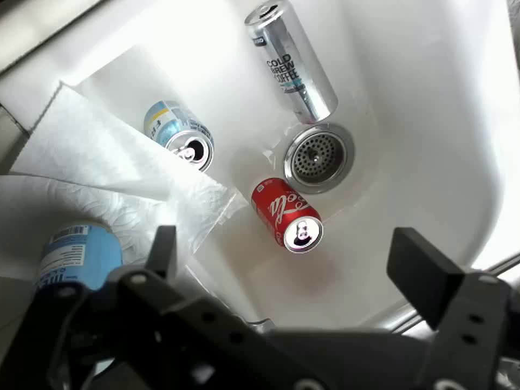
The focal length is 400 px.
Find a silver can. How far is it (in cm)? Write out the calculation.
Pixel: (292, 65)
Edges: (270, 73), (313, 51)
Size in pixels = √((313 - 270)² + (73 - 51)²) = 48 px
Actual size ≈ 5.8 cm
Distance = focal length × actual size / size in pixels = 400 × 5.8 / 48 = 48.3 cm
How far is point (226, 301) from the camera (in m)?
0.443
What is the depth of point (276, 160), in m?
0.595
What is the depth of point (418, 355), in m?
0.088
